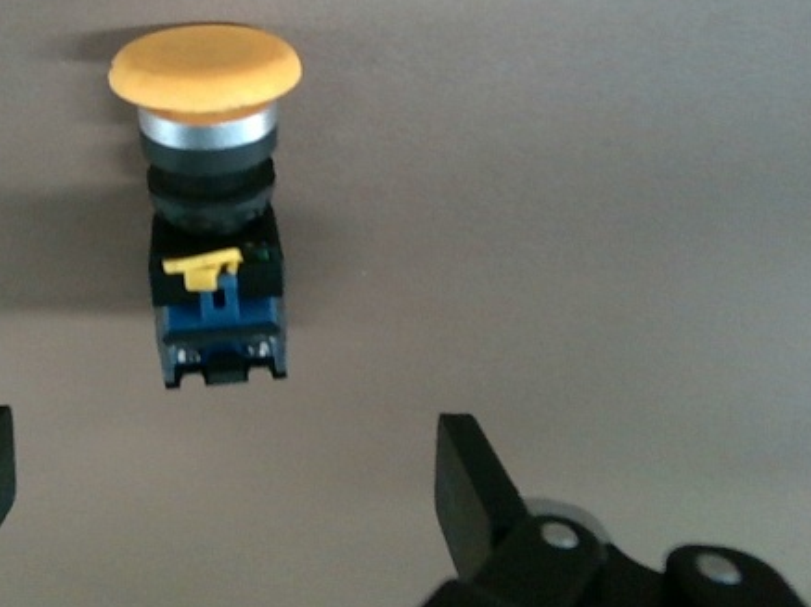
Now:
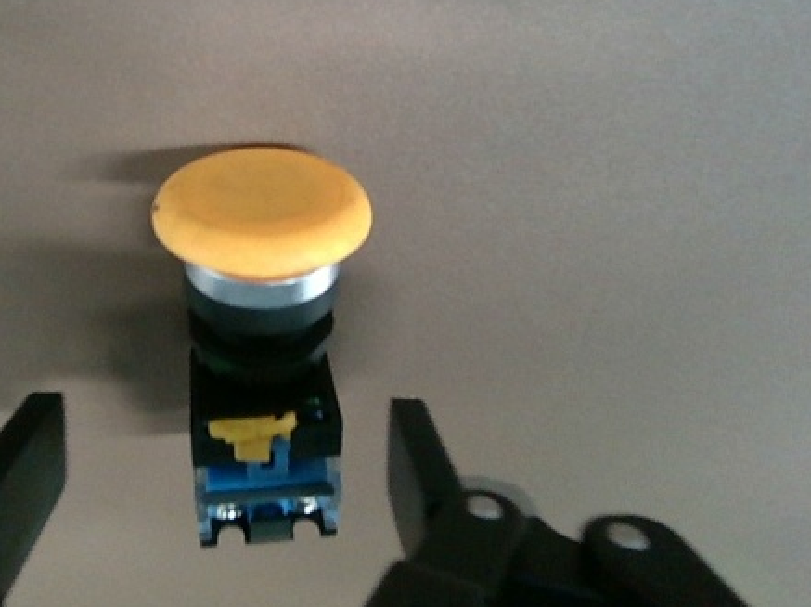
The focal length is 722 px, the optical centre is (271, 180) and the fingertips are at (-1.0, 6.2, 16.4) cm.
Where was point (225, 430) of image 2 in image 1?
[176, 262]
